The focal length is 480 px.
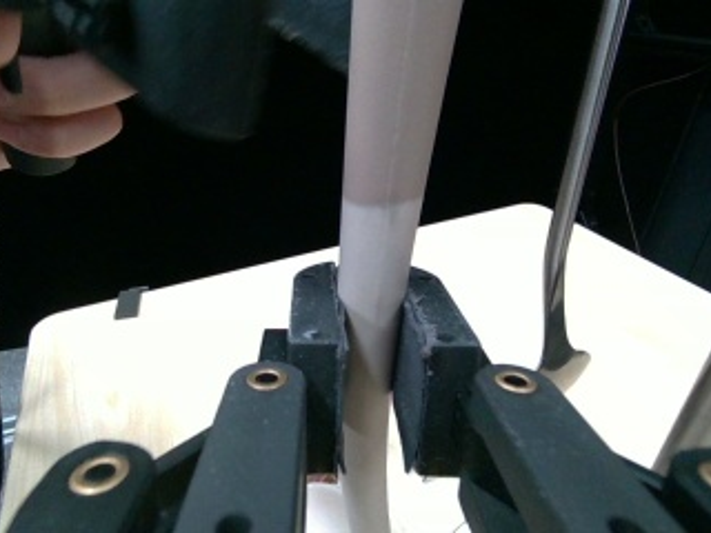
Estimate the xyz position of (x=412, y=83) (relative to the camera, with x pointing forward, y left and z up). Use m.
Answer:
(0.067, -0.008, 0.025)

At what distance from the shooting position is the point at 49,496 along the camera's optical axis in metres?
0.048

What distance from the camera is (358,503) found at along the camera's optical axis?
0.356 feet

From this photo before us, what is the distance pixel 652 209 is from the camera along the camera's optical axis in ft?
4.304

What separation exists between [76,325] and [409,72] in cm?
45.3

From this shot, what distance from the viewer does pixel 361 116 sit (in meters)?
0.071

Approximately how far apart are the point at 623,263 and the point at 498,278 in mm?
137

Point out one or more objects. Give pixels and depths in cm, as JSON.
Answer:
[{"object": "pale spoon", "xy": [389, 167], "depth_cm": 7.3}]

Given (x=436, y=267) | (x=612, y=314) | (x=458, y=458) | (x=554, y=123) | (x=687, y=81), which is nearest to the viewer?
(x=458, y=458)

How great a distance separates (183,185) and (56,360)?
709 millimetres

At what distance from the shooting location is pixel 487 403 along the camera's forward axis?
6.8 cm

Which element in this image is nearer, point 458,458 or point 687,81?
point 458,458

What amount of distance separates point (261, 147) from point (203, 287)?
658 mm

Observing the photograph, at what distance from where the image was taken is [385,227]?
78 millimetres

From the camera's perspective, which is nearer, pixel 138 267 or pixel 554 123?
pixel 138 267

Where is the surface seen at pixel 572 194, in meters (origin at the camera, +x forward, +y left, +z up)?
(0.162, -0.070, 0.023)

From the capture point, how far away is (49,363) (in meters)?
0.384

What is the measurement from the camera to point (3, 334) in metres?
1.039
